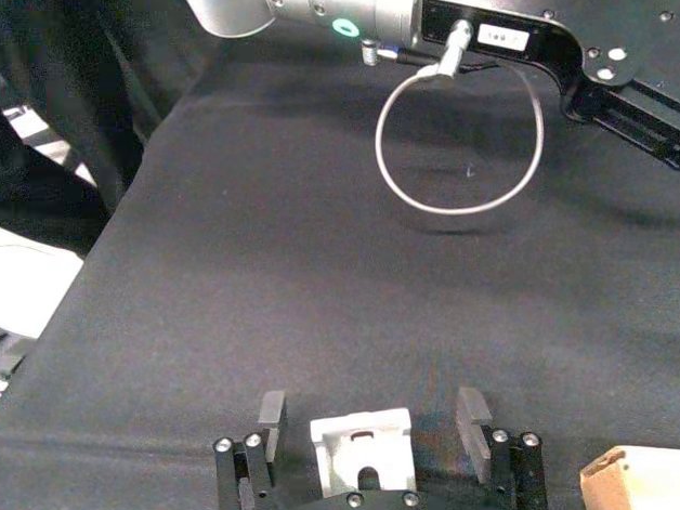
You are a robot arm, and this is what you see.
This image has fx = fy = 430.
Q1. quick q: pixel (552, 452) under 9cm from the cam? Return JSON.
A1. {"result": false}

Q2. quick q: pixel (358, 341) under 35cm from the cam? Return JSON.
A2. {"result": true}

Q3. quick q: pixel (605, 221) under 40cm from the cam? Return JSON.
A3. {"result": true}

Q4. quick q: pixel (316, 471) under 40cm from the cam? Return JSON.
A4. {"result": true}

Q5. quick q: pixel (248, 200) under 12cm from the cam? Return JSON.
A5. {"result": false}

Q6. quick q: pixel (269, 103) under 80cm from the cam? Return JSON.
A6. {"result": true}

